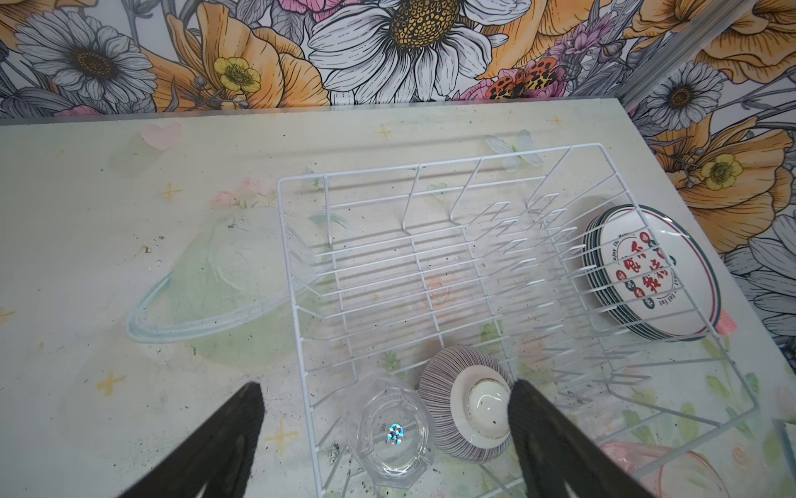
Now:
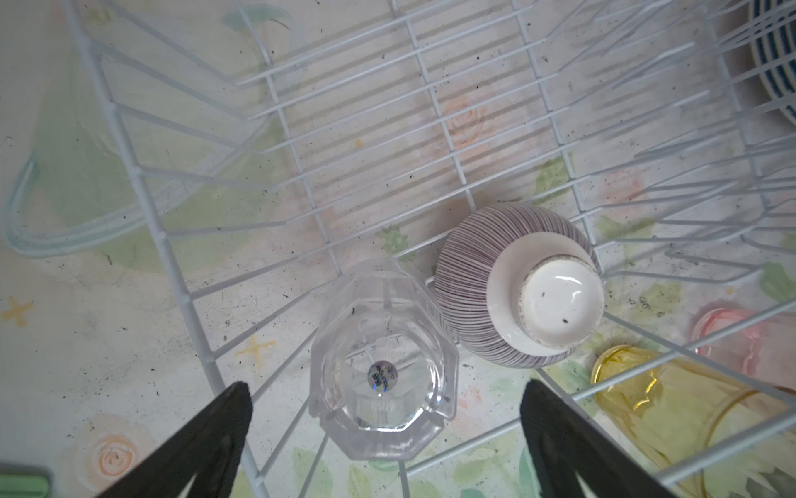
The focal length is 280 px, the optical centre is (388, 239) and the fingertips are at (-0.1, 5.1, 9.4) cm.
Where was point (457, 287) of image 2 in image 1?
[432, 395]
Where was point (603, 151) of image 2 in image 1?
[518, 322]
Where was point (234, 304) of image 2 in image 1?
[274, 397]
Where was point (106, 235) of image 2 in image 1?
[198, 333]
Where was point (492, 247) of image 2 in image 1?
[453, 370]
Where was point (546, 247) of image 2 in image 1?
[482, 374]
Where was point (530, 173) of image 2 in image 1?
[477, 329]
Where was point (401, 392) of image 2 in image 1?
[405, 446]
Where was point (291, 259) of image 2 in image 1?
[321, 367]
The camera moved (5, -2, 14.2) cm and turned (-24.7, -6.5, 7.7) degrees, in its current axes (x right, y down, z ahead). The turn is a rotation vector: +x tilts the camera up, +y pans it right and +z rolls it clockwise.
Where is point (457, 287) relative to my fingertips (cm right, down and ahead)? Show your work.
Match in image 1: (432, 395)
Lens distortion: small, but non-square pixels can throw off triangulation
Estimated depth ≈ 18.0 cm
Right of the camera ≈ 4.5 cm
Down from the camera ≈ 2.9 cm
From the fingertips = (right, down, depth) − fingertips = (4.5, 2.9, 18.0) − (-0.1, 5.1, 9.4) = (4.6, -2.2, 8.6) cm
Between the fingers? no
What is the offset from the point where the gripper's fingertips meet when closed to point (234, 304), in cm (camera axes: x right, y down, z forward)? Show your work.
Match in image 1: (274, 397)
Lens distortion: small
Corrected for the turn = (274, 397) rotated by (24.7, 6.5, -7.7) degrees = (333, 269)
Parallax in x = 333 − 234 = 99 px
Pixels from centre = 333 − 388 = -55 px
Depth = (focal length × move right − pixels from centre × move ahead) / parallax = (280 × 5 − (-55) × 14.2) / 99 = (1400 − (-781)) / 99 = 2181 / 99 = 22.0 cm
Right of the camera ≈ -12.0 cm
Down from the camera ≈ 4.8 cm
From the fingertips = (right, down, depth) − fingertips = (-12.0, 4.8, 22.0) − (-0.1, 5.1, 9.4) = (-11.9, -0.3, 12.6) cm
Between the fingers? no
